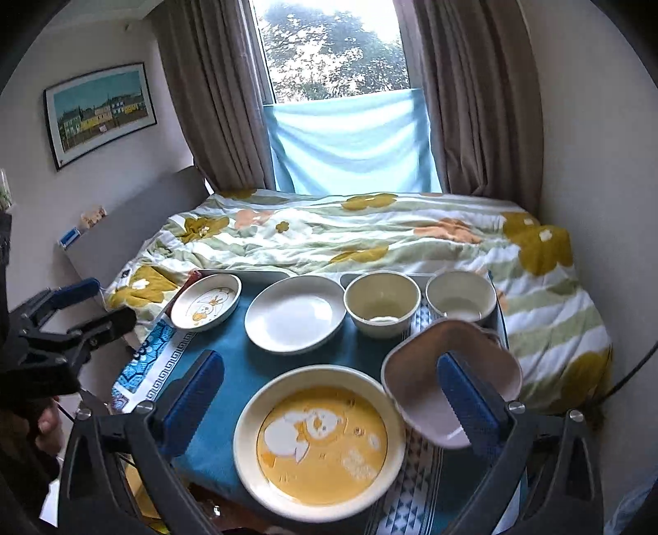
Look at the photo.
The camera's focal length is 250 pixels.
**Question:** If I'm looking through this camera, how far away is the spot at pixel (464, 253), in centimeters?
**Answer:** approx. 74 centimeters

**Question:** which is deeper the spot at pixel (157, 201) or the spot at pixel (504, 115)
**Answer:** the spot at pixel (157, 201)

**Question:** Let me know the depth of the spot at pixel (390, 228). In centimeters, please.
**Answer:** approx. 99 centimeters

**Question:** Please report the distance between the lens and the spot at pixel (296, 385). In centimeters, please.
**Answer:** approx. 30 centimeters

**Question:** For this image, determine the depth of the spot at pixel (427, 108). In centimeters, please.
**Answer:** approx. 101 centimeters

